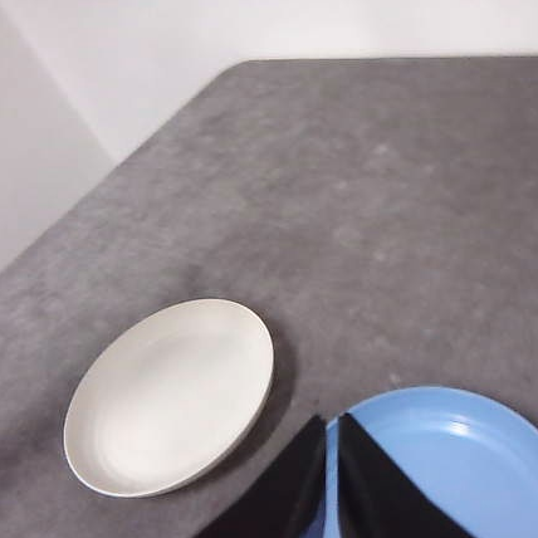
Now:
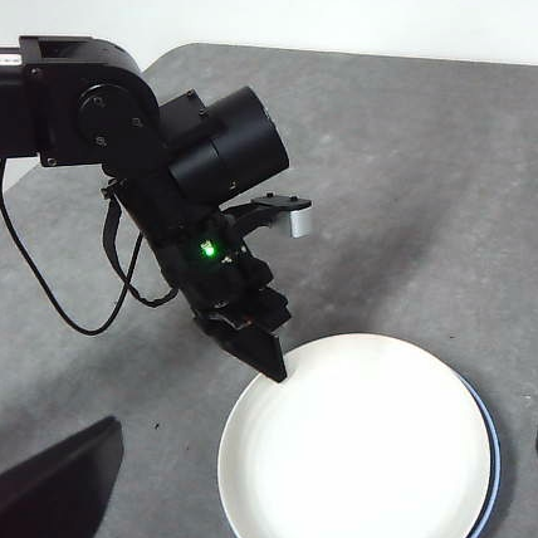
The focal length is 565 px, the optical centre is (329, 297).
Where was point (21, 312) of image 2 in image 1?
[62, 344]
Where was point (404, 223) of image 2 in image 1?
[468, 240]
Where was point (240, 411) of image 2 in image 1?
hidden
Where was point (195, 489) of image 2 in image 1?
out of view
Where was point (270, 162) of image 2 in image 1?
moved
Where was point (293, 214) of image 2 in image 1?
moved
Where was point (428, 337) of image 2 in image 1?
[497, 378]
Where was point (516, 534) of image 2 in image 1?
out of view
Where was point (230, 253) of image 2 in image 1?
moved
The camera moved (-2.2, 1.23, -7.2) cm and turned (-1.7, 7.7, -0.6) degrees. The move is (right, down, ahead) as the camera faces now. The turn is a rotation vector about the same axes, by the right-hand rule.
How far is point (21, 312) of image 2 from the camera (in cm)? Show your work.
In image 1: (62, 344)
Lens distortion: small
With the camera's turn undone = (62, 344) rotated by (1.7, -7.7, 0.6) degrees = (-38, 327)
Parallax in x = -38 - 21 = -59 px
Pixels from centre = -38 - 329 = -367 px
Depth = (focal length * move right - pixels from centre * move ahead) / parallax = (565 * (-2.2) - (-367) * (-7.2)) / (-59) = (-1243 - 2642.4) / (-59) = -3885.4 / (-59) = 65.9 cm
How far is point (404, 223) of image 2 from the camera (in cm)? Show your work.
In image 1: (468, 240)
Lens distortion: small
With the camera's turn undone = (468, 240) rotated by (1.7, -7.7, 0.6) degrees = (391, 226)
Parallax in x = 391 - 404 = -13 px
Pixels from centre = 391 - 329 = 62 px
Depth = (focal length * move right - pixels from centre * move ahead) / parallax = (565 * (-2.2) - 62 * (-7.2)) / (-13) = (-1243 - (-446.4)) / (-13) = -796.6 / (-13) = 61.3 cm
